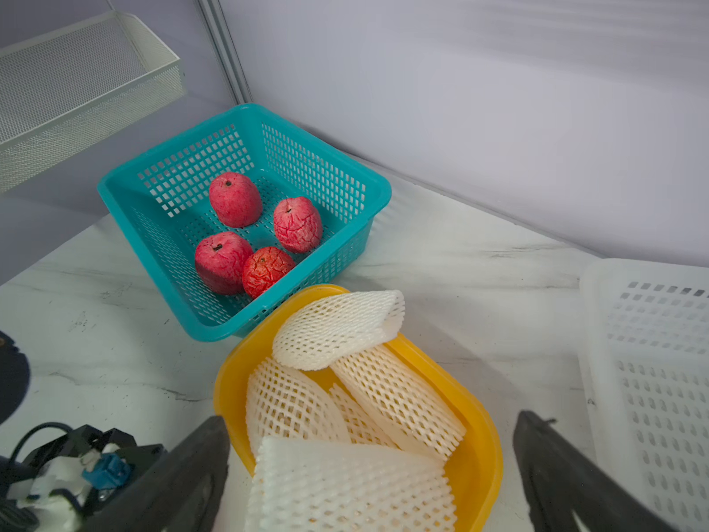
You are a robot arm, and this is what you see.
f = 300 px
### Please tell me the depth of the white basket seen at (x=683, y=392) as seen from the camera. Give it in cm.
29.0 cm.

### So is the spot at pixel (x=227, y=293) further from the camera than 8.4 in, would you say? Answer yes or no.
Yes.

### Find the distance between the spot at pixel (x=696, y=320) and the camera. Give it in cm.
27.4 cm.

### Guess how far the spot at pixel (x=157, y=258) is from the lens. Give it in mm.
338 mm.

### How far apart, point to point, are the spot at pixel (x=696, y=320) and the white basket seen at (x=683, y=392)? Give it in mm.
72 mm.

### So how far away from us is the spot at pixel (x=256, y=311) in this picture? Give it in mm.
281 mm.

